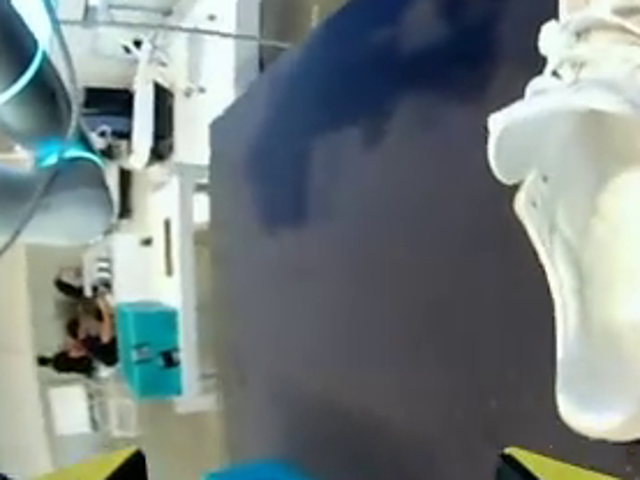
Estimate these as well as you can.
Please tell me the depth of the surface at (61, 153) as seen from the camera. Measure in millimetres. roughly 526 millimetres
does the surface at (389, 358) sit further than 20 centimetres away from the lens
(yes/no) yes
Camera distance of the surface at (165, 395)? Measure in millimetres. roughly 1468 millimetres
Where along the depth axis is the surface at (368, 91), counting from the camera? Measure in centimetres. roughly 52.3 centimetres
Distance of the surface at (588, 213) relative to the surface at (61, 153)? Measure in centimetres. roughly 54.9 centimetres
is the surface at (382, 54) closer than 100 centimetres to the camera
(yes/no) yes
